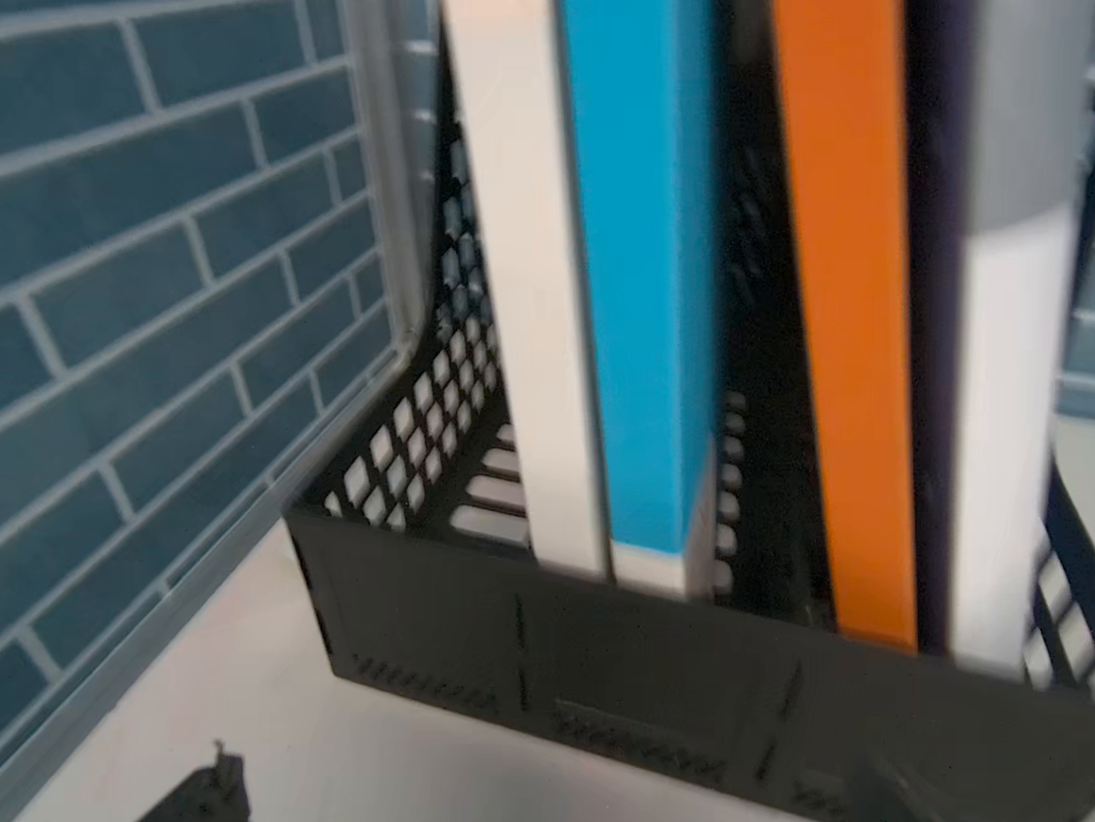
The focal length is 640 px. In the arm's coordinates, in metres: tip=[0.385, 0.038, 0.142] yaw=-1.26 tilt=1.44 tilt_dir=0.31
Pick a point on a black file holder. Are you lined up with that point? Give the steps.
Black file holder: at (636, 692)
Going straight down, the gripper lands: below the image
Gap right in the image ≈ 0.029 m
Gap up in the image ≈ 0.067 m
Image right, in the arm's axes = (cos(yaw), sin(yaw)) = (cos(-1.26), sin(-1.26)) = (0.306, -0.952)
Image up, in the arm's axes = (-sin(yaw), cos(yaw)) = (0.952, 0.306)
Move = gap right × image right + gap up × image up = 0.029 × (0.306, -0.952) + 0.067 × (0.952, 0.306) = (0.073, -0.007) m
Target = tip + move = (0.385, 0.038) + (0.073, -0.007) = (0.458, 0.031) m
Length of the move = √(0.073² + (-0.007)²) = 0.073 m
Lined up (within 0.02 m)? 0.073 ≥ 0.02, so no
